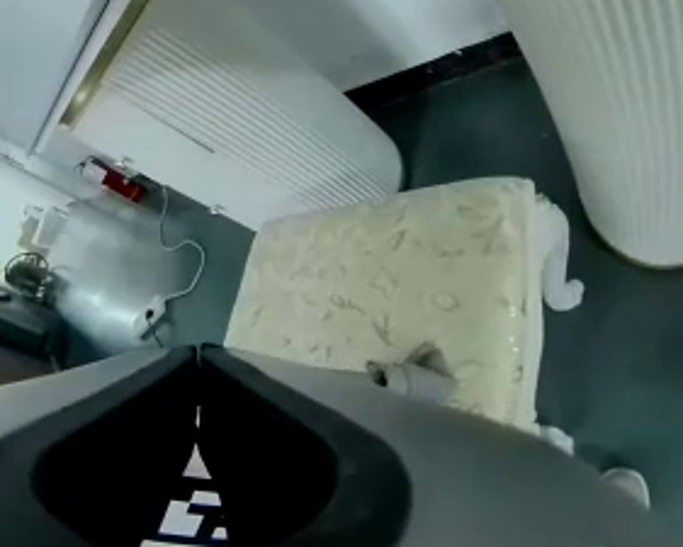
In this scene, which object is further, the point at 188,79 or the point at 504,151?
the point at 504,151

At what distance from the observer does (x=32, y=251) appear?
3.05 metres

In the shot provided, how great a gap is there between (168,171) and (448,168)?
2.018 feet

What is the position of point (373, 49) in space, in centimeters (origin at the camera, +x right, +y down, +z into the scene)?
(11.1, -53.6, 82.7)

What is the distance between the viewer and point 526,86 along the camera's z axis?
0.76m

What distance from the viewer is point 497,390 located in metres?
0.29

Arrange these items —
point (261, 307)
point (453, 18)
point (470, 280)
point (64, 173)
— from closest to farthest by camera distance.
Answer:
point (470, 280) → point (261, 307) → point (453, 18) → point (64, 173)

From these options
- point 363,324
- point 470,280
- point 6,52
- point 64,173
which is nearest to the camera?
point 470,280

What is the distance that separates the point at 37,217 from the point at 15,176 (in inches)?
21.31

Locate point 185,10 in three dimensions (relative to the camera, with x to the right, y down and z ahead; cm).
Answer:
(-21.4, -39.4, 42.3)

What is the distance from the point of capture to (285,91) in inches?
23.30

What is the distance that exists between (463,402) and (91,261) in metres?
2.67

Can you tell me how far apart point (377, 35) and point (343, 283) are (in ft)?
2.25

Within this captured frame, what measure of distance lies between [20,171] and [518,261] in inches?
172.16

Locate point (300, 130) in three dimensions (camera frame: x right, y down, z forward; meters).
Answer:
(-0.065, -0.256, 0.636)

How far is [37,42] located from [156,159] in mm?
1053

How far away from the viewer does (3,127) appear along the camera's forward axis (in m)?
1.75

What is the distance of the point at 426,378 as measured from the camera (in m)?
0.26

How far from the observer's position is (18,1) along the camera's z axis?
0.64 metres

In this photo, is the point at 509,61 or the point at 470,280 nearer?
the point at 470,280

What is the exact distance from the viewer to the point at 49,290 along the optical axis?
2617 mm

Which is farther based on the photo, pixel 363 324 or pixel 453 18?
pixel 453 18

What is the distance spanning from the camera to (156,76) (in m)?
0.43
